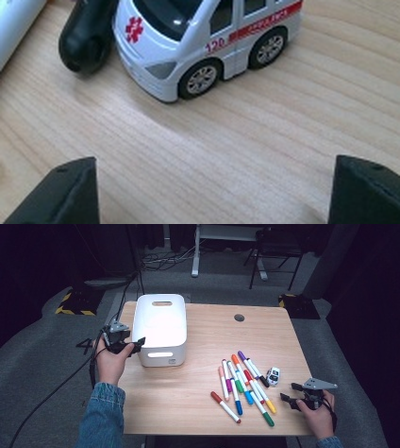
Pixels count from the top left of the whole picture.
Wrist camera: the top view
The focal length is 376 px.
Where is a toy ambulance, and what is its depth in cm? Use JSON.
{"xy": [209, 11], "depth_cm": 10.6}
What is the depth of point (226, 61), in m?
0.124
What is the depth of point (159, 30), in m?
0.113
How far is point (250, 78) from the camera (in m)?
0.135
